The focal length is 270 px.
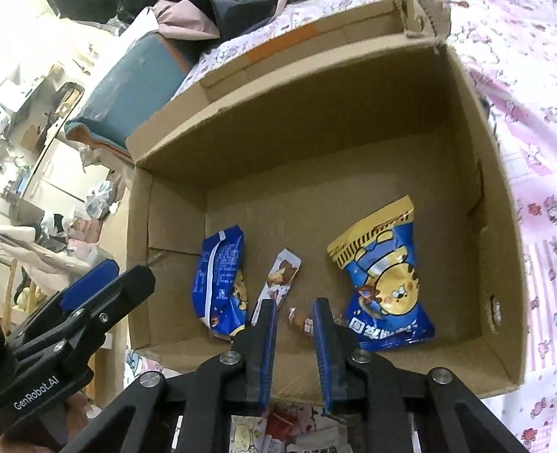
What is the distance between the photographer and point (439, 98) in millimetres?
143

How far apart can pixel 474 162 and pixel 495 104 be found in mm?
152

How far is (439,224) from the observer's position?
177mm

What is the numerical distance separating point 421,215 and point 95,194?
2419mm

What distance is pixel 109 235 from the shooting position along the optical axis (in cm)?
177.7

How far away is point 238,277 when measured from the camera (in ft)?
0.83

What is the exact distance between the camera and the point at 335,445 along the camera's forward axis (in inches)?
6.04

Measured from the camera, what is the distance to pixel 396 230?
0.530 feet

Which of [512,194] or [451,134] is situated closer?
[512,194]

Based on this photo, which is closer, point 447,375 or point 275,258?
point 447,375

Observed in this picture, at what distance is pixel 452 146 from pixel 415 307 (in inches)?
4.89

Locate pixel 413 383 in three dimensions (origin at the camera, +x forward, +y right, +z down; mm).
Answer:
(62, 41, 47)

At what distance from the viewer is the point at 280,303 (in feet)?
0.75

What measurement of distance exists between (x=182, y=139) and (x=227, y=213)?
10.8cm

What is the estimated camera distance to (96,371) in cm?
109.3

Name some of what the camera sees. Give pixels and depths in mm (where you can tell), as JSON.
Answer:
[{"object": "open cardboard box", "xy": [497, 229], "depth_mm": 101}, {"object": "slim white-brown packet", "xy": [280, 278], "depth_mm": 226}, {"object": "small clear-wrapped candy", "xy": [299, 319]}, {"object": "yellow-blue cat bag", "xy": [383, 289], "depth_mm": 161}, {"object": "blue snack bag", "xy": [220, 281], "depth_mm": 234}]

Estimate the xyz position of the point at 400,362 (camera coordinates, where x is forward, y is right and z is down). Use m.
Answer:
(0.136, 0.075, 0.084)

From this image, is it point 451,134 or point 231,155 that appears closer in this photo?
point 451,134
